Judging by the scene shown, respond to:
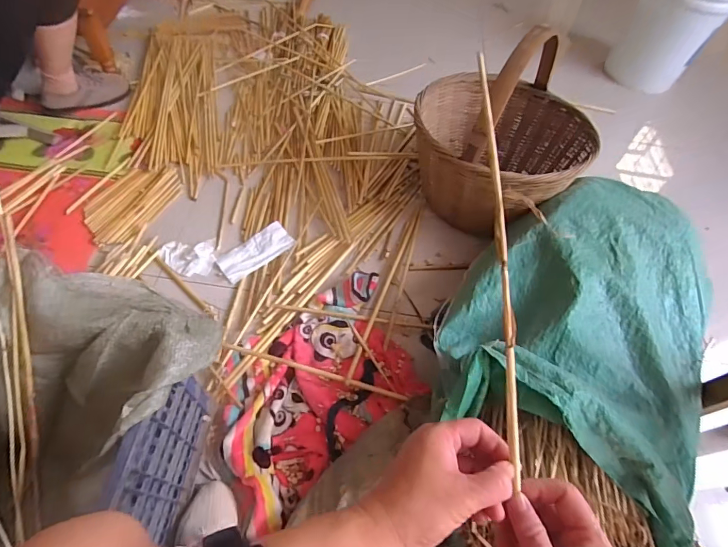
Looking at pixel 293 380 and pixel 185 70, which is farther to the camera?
pixel 185 70

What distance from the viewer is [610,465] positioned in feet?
1.765

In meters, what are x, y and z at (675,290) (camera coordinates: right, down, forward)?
(0.592, 0.033, 0.769)

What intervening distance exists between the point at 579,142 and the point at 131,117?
1228mm

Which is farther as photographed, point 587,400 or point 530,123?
point 530,123

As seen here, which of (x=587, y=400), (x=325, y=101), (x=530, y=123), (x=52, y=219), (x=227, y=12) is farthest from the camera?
(x=227, y=12)

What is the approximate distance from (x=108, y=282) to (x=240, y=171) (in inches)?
24.73

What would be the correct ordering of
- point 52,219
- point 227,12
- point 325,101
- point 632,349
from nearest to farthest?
1. point 632,349
2. point 52,219
3. point 325,101
4. point 227,12

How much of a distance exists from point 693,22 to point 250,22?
159.5cm

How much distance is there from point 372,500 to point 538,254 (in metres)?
0.631

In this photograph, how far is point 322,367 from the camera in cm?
80.4

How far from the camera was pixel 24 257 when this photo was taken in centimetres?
53.2

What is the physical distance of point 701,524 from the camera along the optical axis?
0.826m

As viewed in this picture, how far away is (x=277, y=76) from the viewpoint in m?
1.357

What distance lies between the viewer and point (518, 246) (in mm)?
799

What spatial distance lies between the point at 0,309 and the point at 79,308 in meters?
0.094

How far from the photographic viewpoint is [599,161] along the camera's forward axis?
1923mm

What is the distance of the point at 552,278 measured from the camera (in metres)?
0.733

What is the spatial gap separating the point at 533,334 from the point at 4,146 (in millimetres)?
1348

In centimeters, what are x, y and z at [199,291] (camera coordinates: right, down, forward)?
(-36.9, 4.1, 90.7)

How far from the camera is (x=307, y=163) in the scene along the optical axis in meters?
1.127

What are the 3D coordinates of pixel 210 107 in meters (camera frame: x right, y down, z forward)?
(-0.476, -0.513, 1.254)

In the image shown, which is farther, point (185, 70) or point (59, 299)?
point (185, 70)
